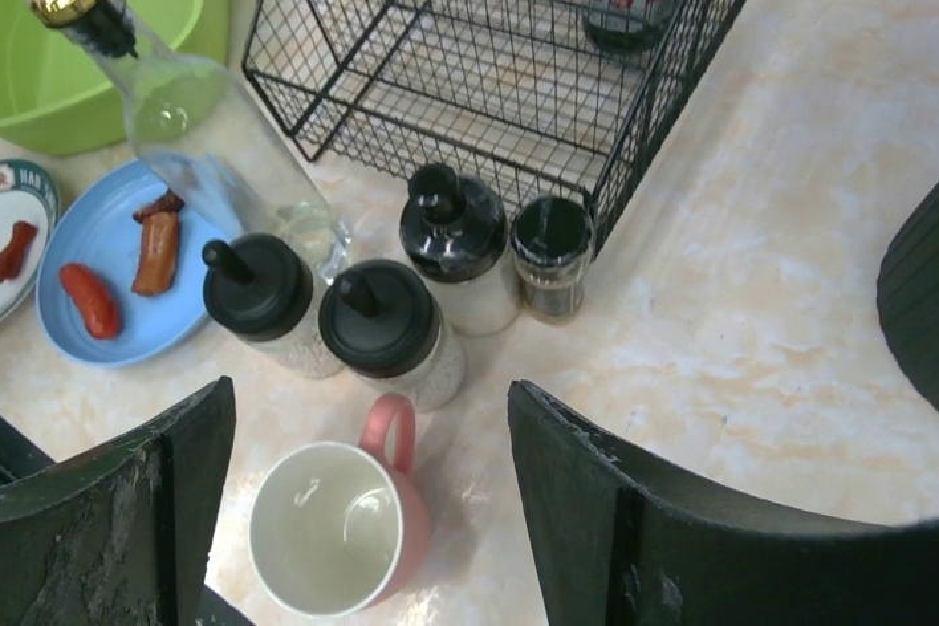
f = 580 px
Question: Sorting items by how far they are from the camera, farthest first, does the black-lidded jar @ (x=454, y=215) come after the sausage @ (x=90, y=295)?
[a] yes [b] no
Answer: a

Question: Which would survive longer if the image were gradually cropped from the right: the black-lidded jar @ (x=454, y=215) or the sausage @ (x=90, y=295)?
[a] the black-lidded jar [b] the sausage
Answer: b

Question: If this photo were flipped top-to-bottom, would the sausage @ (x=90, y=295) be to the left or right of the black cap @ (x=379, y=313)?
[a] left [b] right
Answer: a

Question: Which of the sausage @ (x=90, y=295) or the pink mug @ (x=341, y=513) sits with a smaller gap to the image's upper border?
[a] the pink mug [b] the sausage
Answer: b

